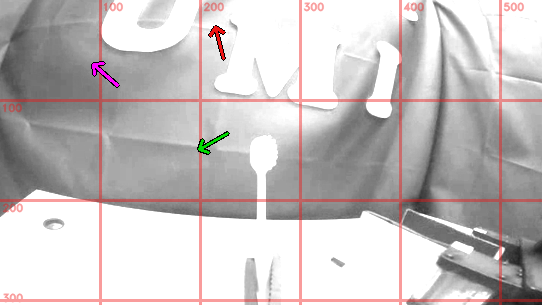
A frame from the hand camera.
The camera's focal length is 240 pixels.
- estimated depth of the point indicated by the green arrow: 28 inches.
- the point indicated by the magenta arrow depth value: 22 inches.
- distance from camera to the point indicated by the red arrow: 27 inches.
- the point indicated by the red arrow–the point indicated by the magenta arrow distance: 18 inches.
